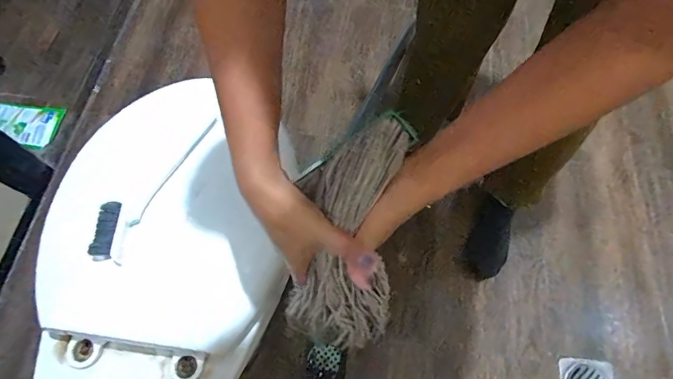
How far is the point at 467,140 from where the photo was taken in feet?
1.13

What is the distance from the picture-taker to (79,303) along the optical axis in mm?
533

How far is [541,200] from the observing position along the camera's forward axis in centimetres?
97.7

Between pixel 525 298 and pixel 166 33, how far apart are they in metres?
1.23

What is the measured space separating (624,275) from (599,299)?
8.5 cm

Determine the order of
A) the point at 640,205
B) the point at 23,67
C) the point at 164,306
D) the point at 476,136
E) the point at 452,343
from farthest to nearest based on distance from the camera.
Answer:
the point at 23,67
the point at 640,205
the point at 452,343
the point at 164,306
the point at 476,136

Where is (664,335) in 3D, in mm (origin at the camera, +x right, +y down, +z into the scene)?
(710, 315, 872)

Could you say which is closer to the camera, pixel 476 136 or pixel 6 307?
pixel 476 136

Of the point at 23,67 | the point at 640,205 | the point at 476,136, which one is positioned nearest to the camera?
the point at 476,136

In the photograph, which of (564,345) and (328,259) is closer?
(328,259)

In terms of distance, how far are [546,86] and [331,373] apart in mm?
768

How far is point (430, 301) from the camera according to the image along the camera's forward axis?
3.023ft

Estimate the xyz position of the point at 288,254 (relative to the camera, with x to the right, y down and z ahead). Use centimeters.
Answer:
(-4.2, 5.8, 35.9)

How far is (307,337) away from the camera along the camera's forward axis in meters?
0.92

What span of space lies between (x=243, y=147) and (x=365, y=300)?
0.18 meters

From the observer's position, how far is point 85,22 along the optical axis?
4.295ft

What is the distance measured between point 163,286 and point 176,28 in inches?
38.80

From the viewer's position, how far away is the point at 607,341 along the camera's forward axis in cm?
88.1

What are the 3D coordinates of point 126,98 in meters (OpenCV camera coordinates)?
(-0.610, -0.266, 1.171)

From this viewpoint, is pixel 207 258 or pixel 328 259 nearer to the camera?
pixel 328 259

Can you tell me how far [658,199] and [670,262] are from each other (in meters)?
0.18

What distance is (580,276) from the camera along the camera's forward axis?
3.065ft

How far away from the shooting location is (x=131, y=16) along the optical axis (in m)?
1.32
